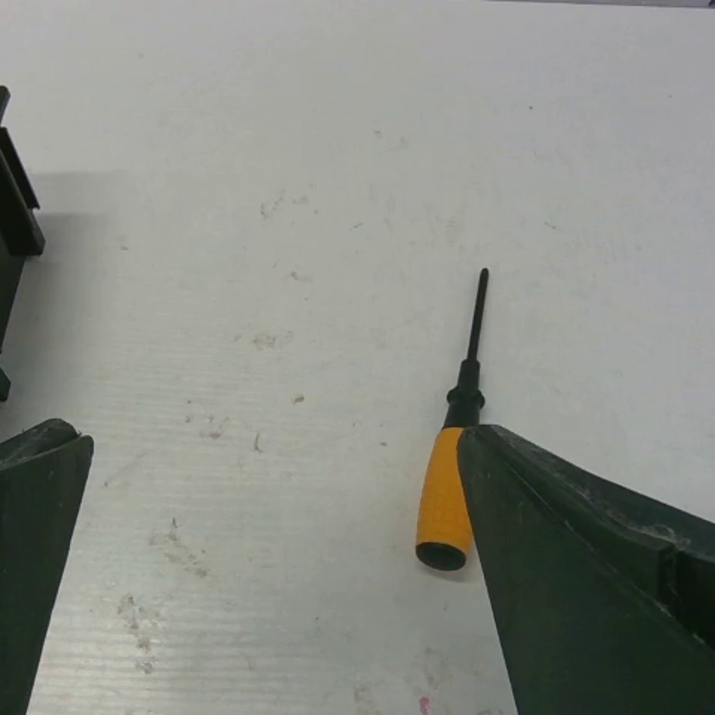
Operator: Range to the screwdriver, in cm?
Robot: 23.4
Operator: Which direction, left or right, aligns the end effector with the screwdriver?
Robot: right
